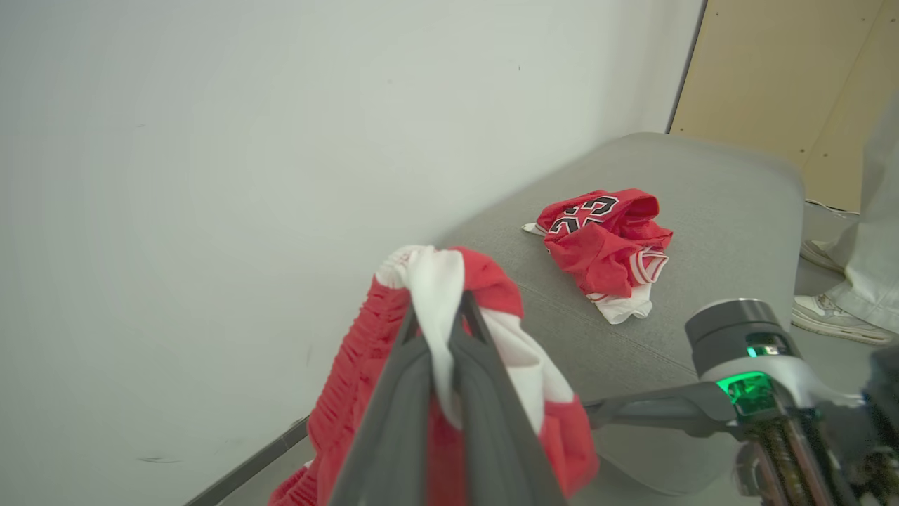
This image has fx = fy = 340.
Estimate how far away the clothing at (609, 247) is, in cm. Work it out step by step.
True size ≈ 15.5 cm
Edge pixels: (575, 280), (657, 204)
Apparent size = √((657 - 575)² + (280 - 204)²) = 112 px
Depth = focal length · true size / apparent size = 340 · 15.5 / 112 = 47.1 cm
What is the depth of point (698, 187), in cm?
80.3
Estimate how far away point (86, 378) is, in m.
0.383
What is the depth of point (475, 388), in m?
0.067
